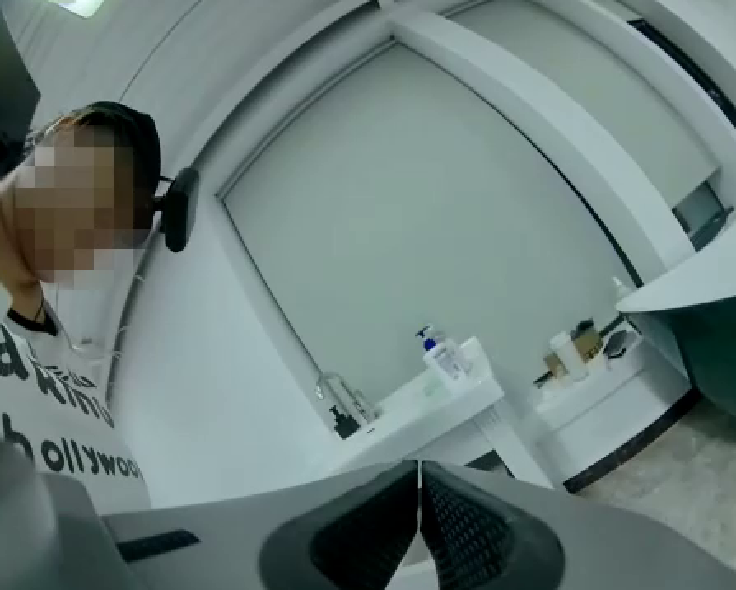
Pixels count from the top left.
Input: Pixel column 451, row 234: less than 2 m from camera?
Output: Yes.
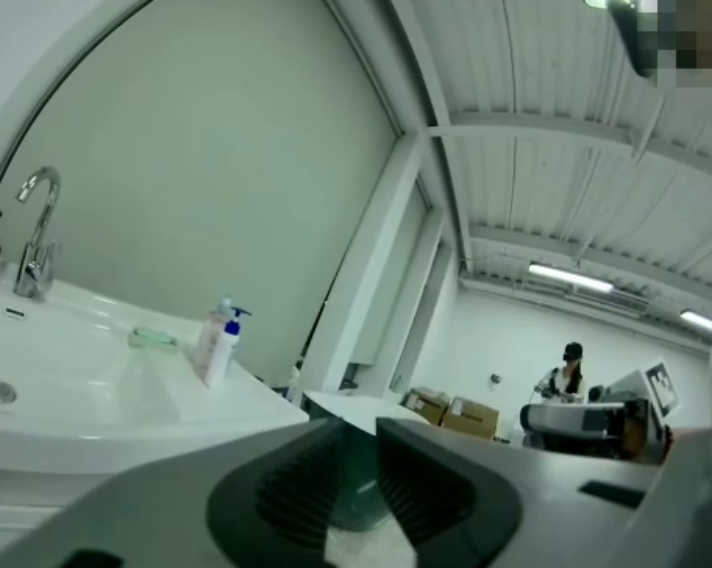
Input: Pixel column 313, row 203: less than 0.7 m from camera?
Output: No.
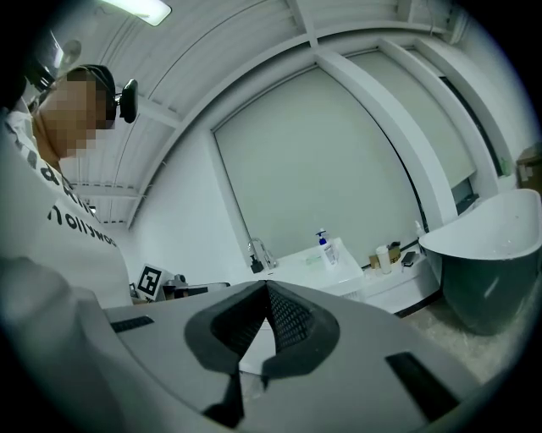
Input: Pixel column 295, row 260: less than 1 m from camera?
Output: Yes.
